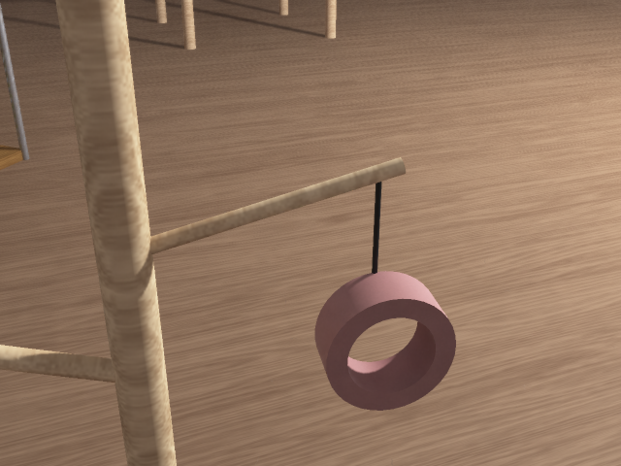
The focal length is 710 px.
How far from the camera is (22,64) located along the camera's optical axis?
1.62m

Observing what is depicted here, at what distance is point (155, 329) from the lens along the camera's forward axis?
0.24 metres

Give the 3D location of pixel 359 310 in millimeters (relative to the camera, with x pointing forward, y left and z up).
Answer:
(236, -16, -26)

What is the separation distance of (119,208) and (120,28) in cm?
5.3

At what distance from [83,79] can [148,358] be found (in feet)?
0.32

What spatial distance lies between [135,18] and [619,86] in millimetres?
1399

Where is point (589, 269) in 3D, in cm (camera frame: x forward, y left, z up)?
(77.4, -30.5, -4.0)

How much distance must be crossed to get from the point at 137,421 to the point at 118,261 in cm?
6.5

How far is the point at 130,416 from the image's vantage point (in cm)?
25.1

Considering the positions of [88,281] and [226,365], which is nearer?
[226,365]

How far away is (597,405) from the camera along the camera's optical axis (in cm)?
57.5

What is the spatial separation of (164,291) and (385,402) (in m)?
0.51

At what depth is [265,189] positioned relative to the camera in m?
0.97

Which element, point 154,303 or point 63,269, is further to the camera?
point 63,269

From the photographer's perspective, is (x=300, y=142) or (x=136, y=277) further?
(x=300, y=142)

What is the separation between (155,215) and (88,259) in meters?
0.13

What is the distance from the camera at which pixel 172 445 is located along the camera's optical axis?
10.49 inches

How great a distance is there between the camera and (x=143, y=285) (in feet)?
0.76

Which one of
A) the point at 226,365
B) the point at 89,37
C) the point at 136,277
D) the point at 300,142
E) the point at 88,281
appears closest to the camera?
the point at 89,37

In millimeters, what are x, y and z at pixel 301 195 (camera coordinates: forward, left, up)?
(232, 3, 12)

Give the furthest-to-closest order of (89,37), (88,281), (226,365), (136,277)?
(88,281) > (226,365) > (136,277) > (89,37)

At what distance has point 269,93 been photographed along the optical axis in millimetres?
1404

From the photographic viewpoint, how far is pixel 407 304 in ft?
0.78
